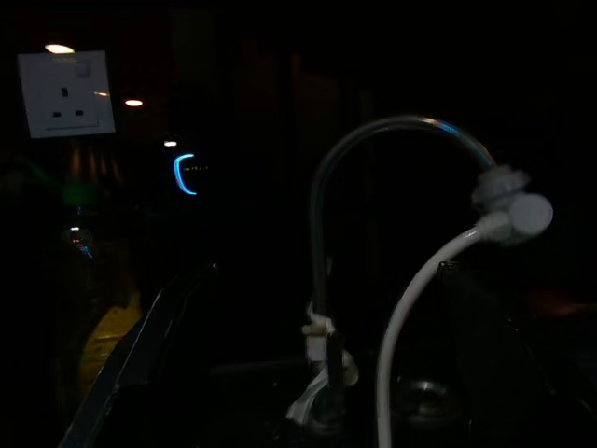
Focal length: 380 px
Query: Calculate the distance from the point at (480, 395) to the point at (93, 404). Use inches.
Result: around 3.0 inches
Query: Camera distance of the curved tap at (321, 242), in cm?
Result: around 35.1 centimeters
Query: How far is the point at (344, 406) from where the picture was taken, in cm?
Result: around 31.8 centimeters
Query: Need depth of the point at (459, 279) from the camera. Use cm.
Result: around 9.5 centimeters
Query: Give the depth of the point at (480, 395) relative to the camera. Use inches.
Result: around 3.2 inches
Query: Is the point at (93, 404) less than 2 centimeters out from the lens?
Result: no
